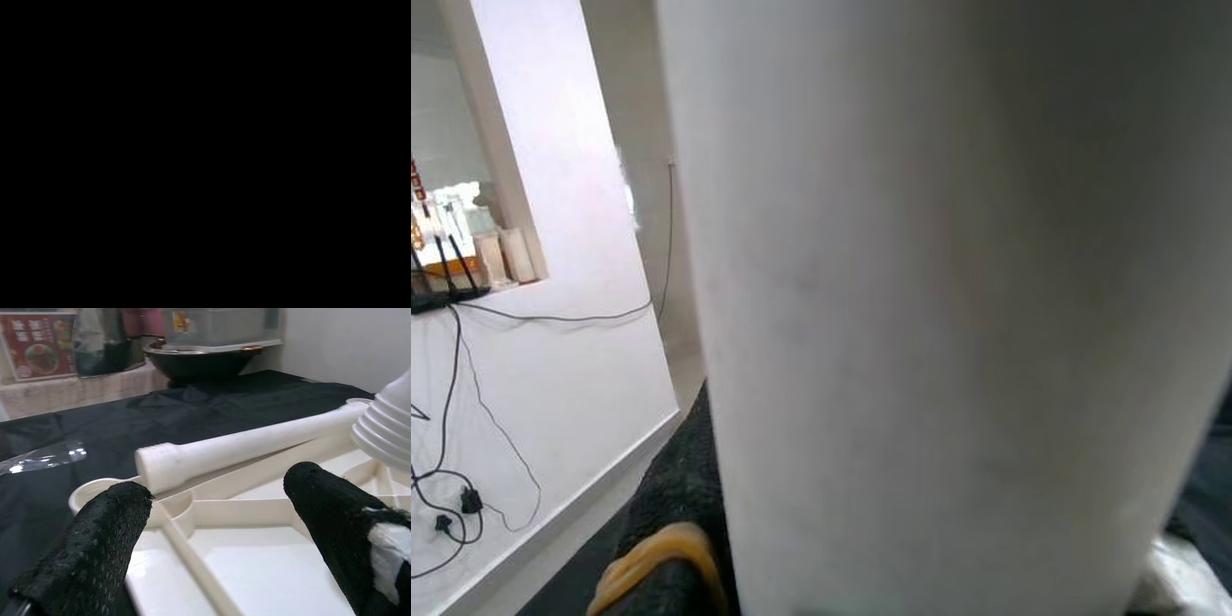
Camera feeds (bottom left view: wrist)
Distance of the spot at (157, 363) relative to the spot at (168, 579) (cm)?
Best guess: 67.3 cm.
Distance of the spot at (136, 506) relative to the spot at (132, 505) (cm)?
Best guess: 0.4 cm.
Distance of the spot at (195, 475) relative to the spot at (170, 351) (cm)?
Best guess: 54.8 cm.
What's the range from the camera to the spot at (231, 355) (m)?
I'd say 0.699 m.
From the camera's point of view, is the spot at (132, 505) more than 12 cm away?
no
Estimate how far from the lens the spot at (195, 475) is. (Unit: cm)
It's roughly 26.1 cm from the lens.
